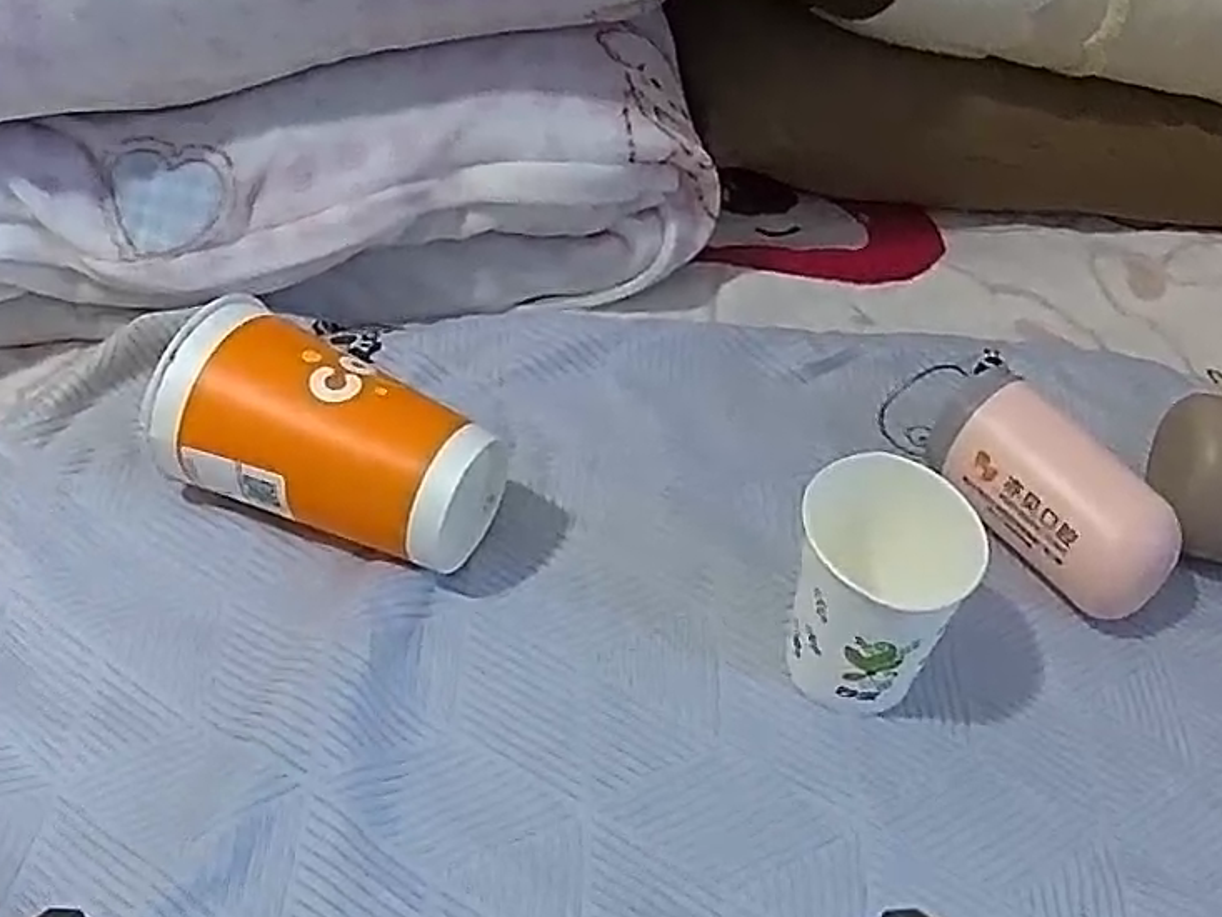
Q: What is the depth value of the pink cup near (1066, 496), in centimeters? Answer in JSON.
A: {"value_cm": 46.9}
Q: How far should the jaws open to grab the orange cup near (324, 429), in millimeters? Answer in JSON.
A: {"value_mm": 72}
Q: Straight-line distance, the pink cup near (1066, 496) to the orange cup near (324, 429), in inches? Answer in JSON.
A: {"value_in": 11.9}
